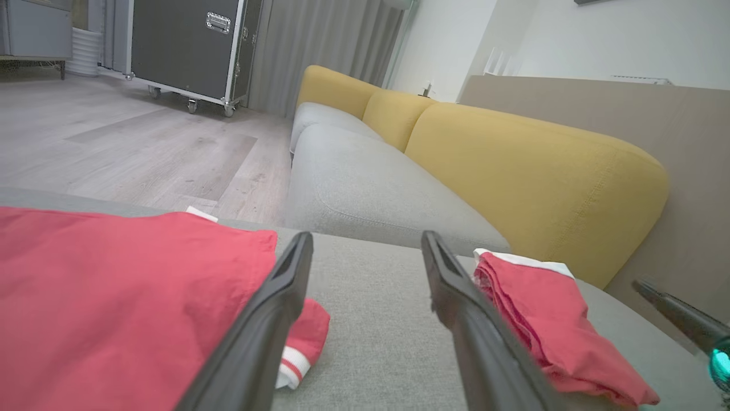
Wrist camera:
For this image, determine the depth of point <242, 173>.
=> 142 centimeters.
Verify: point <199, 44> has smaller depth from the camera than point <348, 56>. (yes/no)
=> Yes.
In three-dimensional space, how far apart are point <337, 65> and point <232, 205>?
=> 267 centimeters.
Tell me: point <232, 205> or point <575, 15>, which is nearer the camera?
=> Point <232, 205>.
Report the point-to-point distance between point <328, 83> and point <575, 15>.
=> 180 centimeters.
